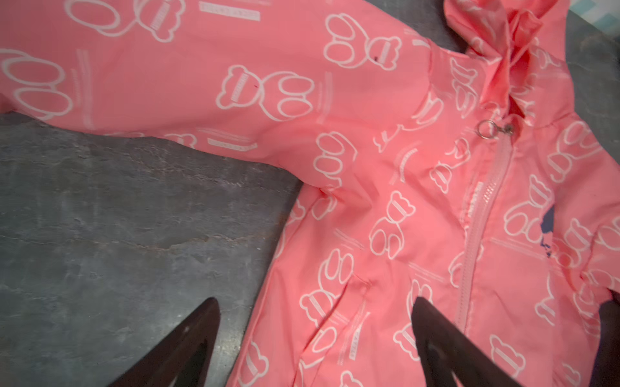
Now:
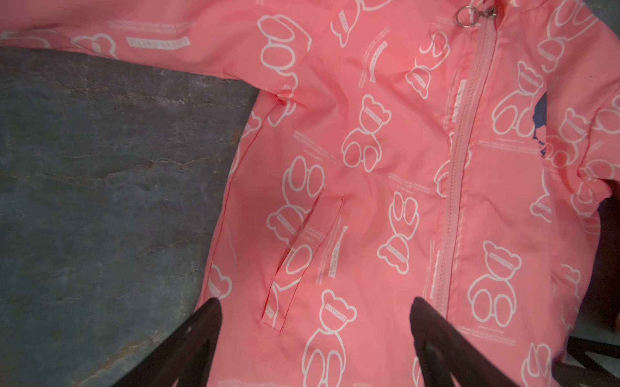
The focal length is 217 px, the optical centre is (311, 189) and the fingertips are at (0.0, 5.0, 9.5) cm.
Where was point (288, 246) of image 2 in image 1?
[317, 327]
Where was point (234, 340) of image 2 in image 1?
out of view
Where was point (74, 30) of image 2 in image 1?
[168, 130]
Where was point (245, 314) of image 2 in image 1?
out of view
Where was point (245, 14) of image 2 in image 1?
[307, 131]
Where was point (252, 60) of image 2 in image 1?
[306, 164]
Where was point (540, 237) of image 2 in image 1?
[543, 338]
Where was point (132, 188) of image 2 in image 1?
[189, 259]
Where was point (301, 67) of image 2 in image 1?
[346, 174]
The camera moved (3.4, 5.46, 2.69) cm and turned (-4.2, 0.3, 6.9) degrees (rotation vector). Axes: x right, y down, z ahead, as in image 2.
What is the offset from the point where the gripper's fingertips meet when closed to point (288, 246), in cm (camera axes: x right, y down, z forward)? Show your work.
Match in image 1: (317, 327)
Lens distortion: small, but non-square pixels can throw off triangulation
Depth ≈ 16.8 cm
Right of the camera ≈ -1.8 cm
Down from the camera ≈ 4.1 cm
From the fingertips = (right, down, depth) − fingertips = (-1.8, 4.1, 16.8) − (0.0, 5.0, 9.5) = (-1.8, -0.9, 7.3) cm
Is that point where the fingertips would close? no
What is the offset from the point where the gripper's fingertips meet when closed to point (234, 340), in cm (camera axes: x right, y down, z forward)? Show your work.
Match in image 1: out of view, so can't triangulate
Depth ≈ 15.3 cm
Right of the camera ≈ -5.4 cm
Down from the camera ≈ 10.0 cm
From the fingertips = (right, down, depth) − fingertips = (-5.4, 10.0, 15.3) − (0.0, 5.0, 9.5) = (-5.4, 5.0, 5.8) cm
Is that point where the fingertips would close? no
